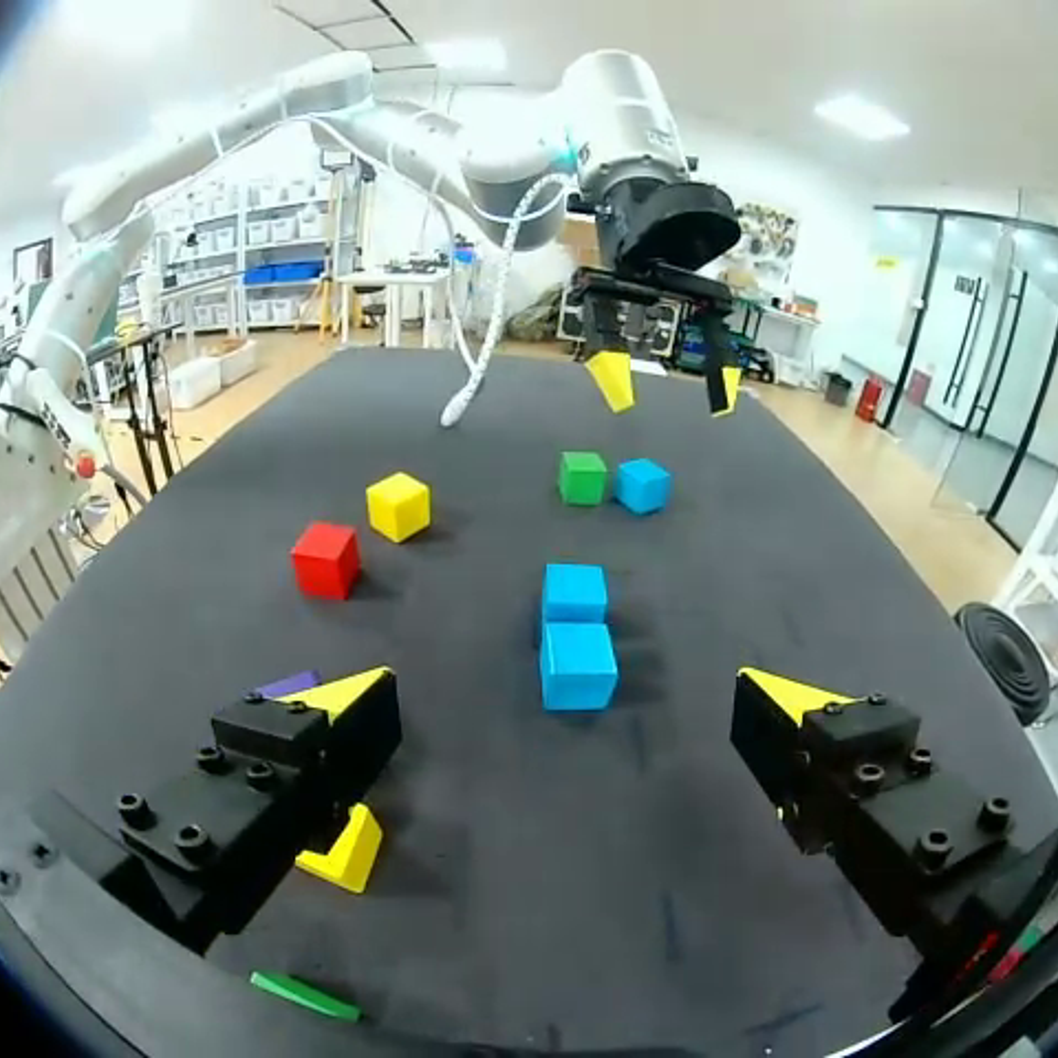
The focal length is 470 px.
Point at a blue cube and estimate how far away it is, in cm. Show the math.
Pixel: (576, 651)
Endpoints: (541, 666), (616, 666)
Span in the image = 616 - 541 = 75 px
True span ≈ 3.2 cm
Depth = focal length × true span / span in the image = 470 × 3.2 / 75 = 20.1 cm
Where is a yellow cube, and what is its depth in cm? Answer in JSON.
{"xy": [400, 501], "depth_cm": 27.4}
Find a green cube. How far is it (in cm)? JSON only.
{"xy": [580, 468], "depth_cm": 35.0}
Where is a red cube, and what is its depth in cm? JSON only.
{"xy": [327, 552], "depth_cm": 22.3}
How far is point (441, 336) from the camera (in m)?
2.84
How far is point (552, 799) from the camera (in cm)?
16.5
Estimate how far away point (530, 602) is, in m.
0.26
